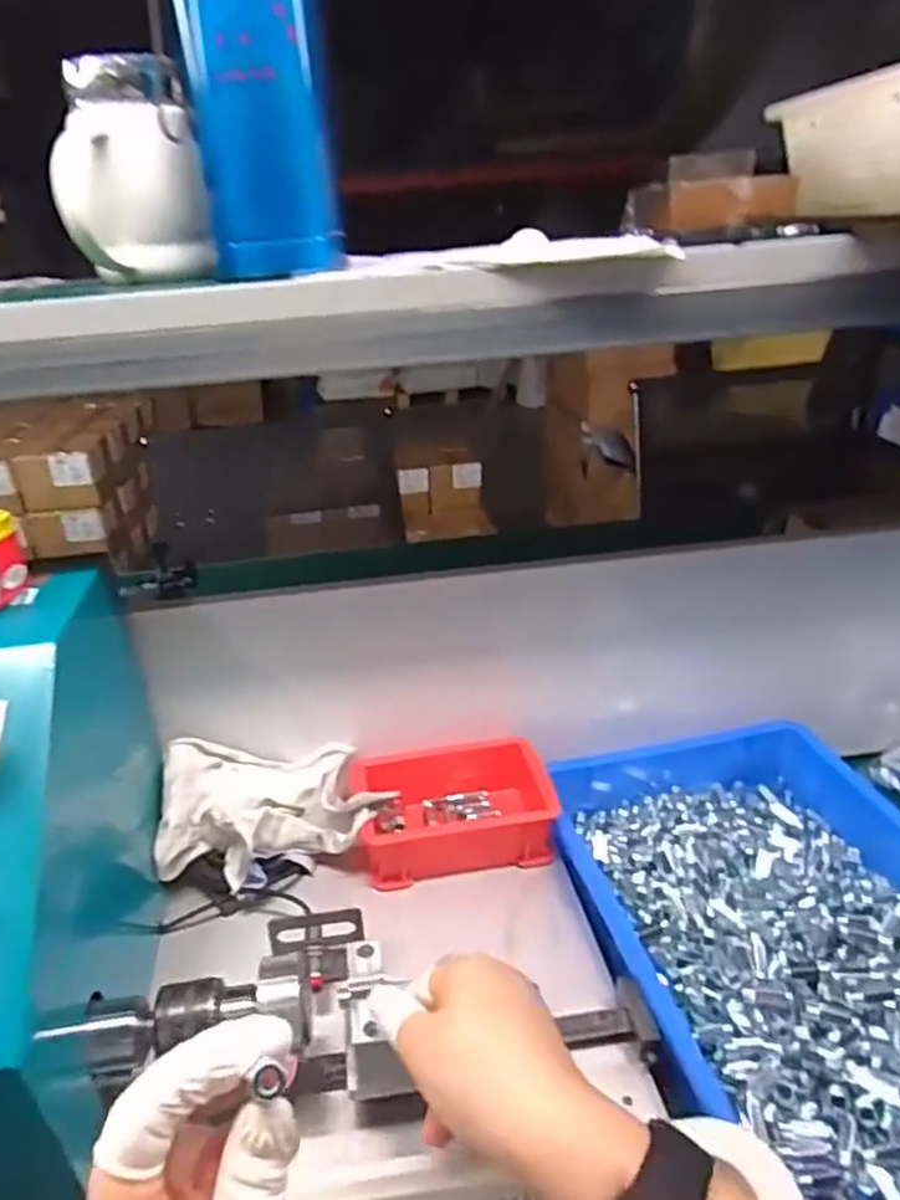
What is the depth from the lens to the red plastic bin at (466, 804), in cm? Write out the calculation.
Edge pixels: (358, 840), (560, 808)
True size across the view ≈ 16.4 cm
Size in the image = √((560 − 358)² + (840 − 808)²) = 205 px
Focal length ≈ 760 px
Distance from the camera = focal length × true size ÷ size in the image = 760 × 16.4 ÷ 205 = 60.8 cm
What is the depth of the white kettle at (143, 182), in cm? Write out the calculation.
Edge pixels: (109, 53), (142, 283)
True size across the view ≈ 13.5 cm
Size in the image = √((142 − 109)² + (283 − 53)²) = 232 px
Distance from the camera = focal length × true size ÷ size in the image = 760 × 13.5 ÷ 232 = 44.2 cm
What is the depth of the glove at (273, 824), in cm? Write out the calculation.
Edge pixels: (162, 785), (395, 795)
True size across the view ≈ 18.3 cm
Size in the image = √((395 − 162)² + (795 − 785)²) = 233 px
Distance from the camera = focal length × true size ÷ size in the image = 760 × 18.3 ÷ 233 = 59.7 cm
